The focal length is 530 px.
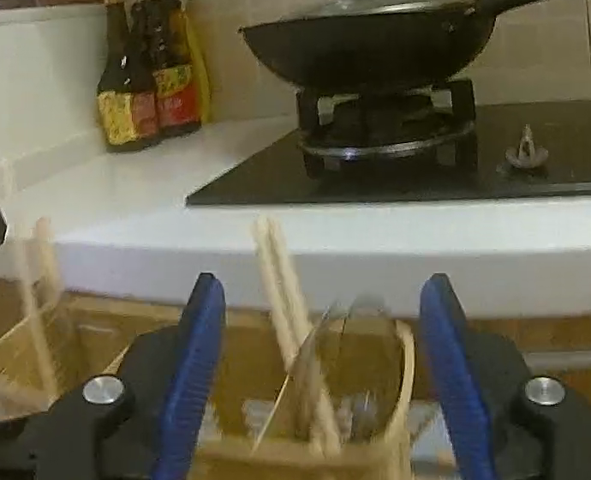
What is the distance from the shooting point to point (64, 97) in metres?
0.76

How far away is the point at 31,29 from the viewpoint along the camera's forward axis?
678 millimetres

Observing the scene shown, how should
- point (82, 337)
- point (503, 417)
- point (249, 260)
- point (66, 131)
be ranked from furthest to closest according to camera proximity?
point (66, 131) → point (249, 260) → point (82, 337) → point (503, 417)

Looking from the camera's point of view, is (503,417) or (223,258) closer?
(503,417)

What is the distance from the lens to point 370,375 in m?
0.20

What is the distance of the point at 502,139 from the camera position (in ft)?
1.77

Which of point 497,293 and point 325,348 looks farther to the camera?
point 497,293

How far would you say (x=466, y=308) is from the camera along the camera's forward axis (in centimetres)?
34.0

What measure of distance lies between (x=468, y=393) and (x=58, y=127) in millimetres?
805

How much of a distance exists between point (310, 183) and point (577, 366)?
290 millimetres

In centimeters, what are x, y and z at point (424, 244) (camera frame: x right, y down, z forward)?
(8.6, 0.4, 34.6)

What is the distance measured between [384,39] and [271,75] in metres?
0.50

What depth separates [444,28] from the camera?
1.533 ft

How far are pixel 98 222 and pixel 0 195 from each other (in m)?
0.26

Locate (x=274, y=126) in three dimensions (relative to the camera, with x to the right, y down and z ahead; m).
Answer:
(-0.036, -0.191, 0.874)

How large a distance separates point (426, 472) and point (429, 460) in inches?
0.42

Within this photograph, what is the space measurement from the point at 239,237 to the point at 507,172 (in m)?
0.24

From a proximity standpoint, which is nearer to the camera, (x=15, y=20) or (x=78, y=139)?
(x=15, y=20)

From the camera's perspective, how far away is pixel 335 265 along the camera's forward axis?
1.187ft

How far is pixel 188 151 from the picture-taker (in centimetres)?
74.6

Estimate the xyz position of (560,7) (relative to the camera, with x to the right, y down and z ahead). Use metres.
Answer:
(0.437, -0.372, 0.722)

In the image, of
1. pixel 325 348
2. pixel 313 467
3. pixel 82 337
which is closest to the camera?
pixel 313 467

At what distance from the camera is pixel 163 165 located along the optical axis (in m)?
0.69
